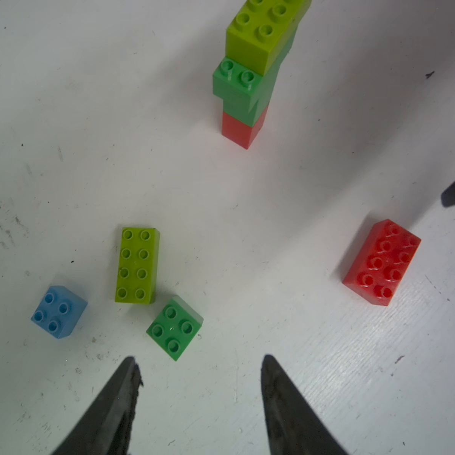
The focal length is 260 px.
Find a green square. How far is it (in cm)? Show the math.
Position in the image: (140, 241)
Opposite edges: (119, 264), (156, 267)
Size in pixels = √((156 − 119)² + (267 − 264)²) = 37 px
Actual size ≈ 3.4 cm
Depth = focal length × actual size / size in pixels = 260 × 3.4 / 37 = 23.9 cm
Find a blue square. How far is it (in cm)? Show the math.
Position in the image: (59, 310)
Opposite edges: (41, 300), (76, 323)
Size in pixels = √((76 − 41)² + (323 − 300)²) = 42 px
Actual size ≈ 3.5 cm
Depth = focal length × actual size / size in pixels = 260 × 3.5 / 42 = 21.7 cm
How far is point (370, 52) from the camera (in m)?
0.28
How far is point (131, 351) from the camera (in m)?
0.23
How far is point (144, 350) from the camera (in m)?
0.23
